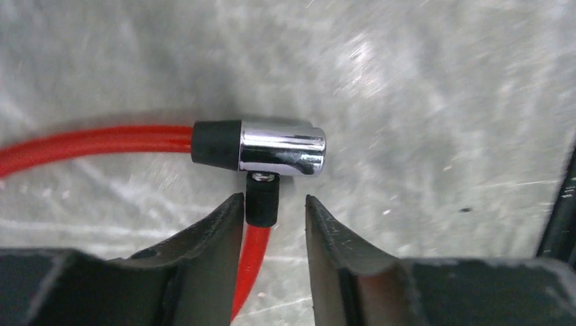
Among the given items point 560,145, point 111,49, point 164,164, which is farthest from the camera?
point 560,145

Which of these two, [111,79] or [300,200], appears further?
[300,200]

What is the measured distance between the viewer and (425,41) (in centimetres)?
14.3

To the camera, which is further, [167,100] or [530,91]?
[530,91]

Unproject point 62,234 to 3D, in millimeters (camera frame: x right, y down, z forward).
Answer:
(-126, 39, 162)

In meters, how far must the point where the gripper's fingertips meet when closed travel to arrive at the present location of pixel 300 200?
0.026

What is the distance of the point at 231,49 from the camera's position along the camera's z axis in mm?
134

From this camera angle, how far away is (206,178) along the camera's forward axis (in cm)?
15.9

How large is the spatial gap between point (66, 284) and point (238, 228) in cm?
9.2

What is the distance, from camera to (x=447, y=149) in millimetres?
169

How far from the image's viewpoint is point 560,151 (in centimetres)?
17.9

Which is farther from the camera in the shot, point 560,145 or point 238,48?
point 560,145

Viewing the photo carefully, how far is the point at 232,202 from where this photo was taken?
125mm

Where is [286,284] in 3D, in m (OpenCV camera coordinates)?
(0.000, 0.081, 0.197)

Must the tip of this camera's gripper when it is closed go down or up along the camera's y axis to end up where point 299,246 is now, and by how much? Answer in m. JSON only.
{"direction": "down", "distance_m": 0.034}

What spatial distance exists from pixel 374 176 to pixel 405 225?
0.045 m

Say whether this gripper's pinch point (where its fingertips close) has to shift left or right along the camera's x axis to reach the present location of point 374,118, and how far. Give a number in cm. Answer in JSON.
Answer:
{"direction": "right", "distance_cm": 5.3}

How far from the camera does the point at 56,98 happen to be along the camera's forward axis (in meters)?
0.134

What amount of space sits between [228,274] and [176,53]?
9.8 cm

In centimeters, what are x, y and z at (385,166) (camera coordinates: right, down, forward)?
(5.7, 0.1, 16.9)

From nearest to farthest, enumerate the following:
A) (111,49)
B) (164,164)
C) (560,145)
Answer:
(111,49) < (164,164) < (560,145)

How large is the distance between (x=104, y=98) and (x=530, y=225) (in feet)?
0.901

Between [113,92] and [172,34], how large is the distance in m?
0.039

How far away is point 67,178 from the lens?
0.490 feet

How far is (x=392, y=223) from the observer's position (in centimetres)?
18.6

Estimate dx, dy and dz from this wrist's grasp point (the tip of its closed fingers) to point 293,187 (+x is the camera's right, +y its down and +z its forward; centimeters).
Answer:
(0.9, -0.5, 1.8)

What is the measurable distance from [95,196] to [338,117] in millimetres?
136
